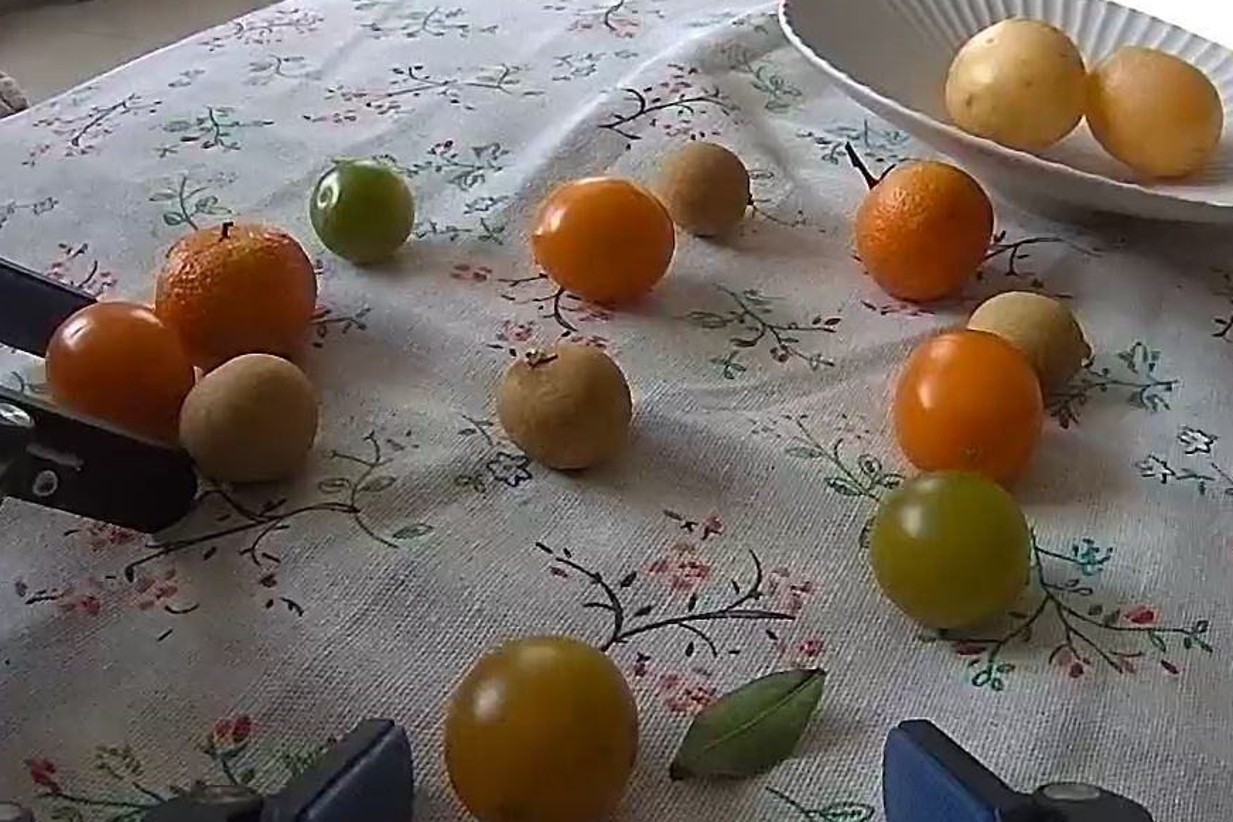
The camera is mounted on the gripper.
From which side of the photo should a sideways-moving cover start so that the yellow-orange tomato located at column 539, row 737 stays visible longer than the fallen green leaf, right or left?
right
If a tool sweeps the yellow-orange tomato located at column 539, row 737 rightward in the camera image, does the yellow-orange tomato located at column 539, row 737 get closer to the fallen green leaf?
yes
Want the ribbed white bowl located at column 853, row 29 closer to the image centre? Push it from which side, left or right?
right
